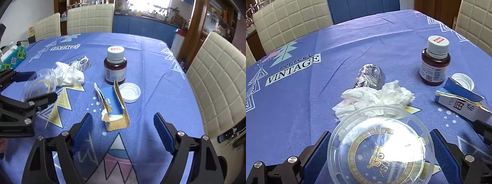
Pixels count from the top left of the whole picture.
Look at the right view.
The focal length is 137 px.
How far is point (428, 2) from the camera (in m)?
1.468
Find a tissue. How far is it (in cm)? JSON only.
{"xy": [374, 99], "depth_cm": 15.7}
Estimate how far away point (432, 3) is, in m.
1.402
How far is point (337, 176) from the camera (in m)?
0.095
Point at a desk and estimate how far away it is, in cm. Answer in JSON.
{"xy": [296, 103], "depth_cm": 20.9}
